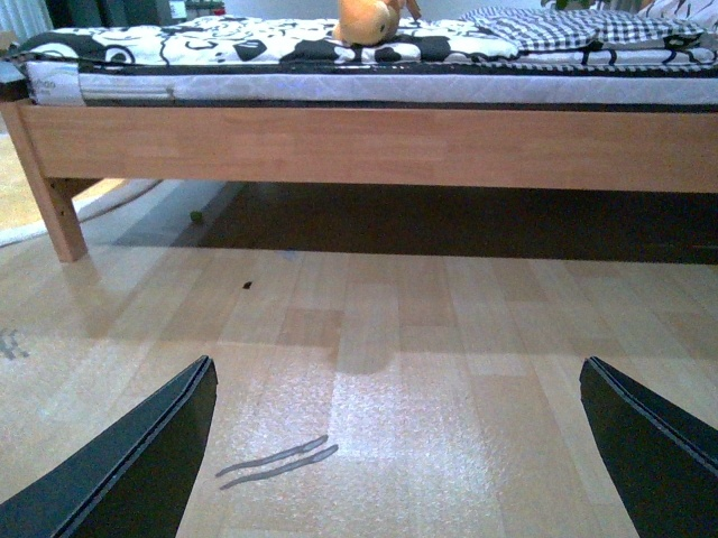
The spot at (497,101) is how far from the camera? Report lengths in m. 0.974
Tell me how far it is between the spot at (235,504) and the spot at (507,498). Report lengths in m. 0.393
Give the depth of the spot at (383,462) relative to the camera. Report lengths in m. 0.700
